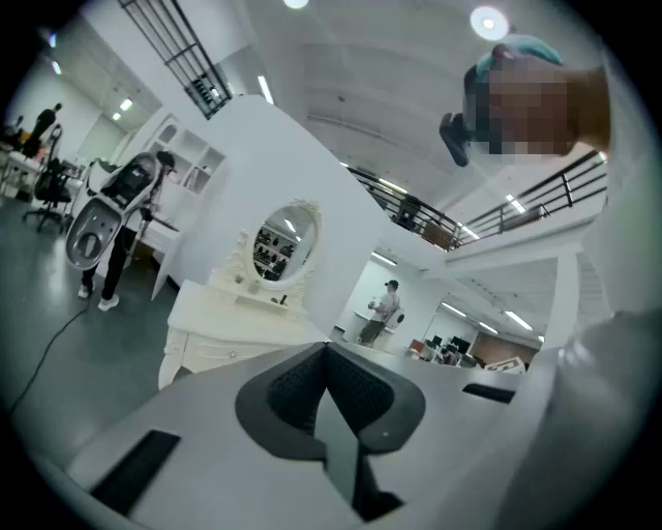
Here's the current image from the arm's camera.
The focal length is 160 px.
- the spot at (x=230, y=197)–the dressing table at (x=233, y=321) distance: 1.58 m.
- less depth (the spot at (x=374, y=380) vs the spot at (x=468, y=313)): The spot at (x=374, y=380).
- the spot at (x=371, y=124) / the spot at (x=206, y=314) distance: 5.50 m.
